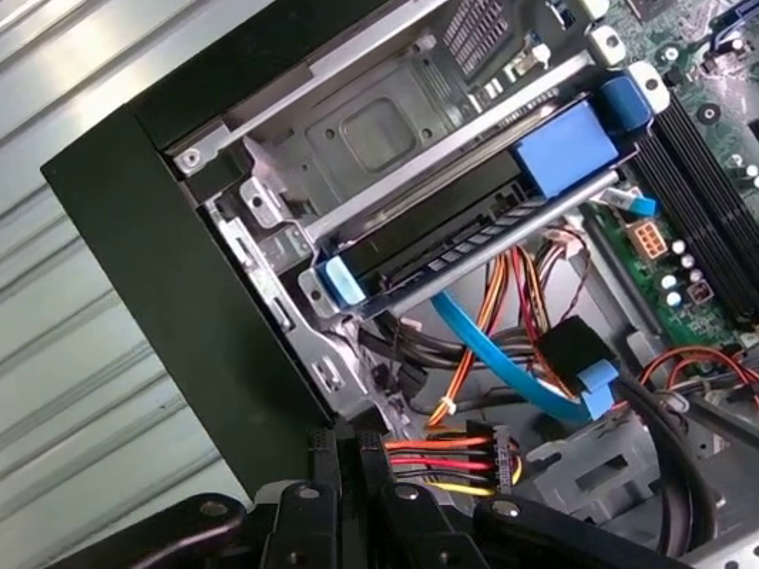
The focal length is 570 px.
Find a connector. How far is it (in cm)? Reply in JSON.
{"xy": [647, 238], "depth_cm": 29.9}
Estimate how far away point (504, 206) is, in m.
0.183
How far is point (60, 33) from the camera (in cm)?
34.9
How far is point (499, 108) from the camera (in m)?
0.181
